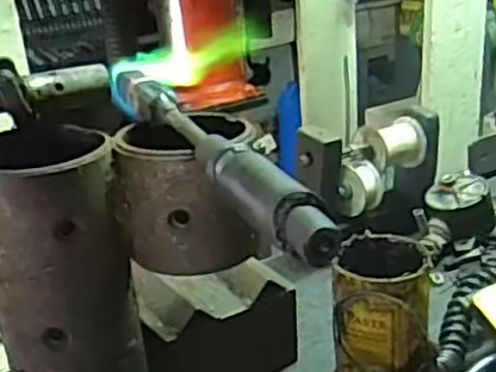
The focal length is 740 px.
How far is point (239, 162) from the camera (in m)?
0.398
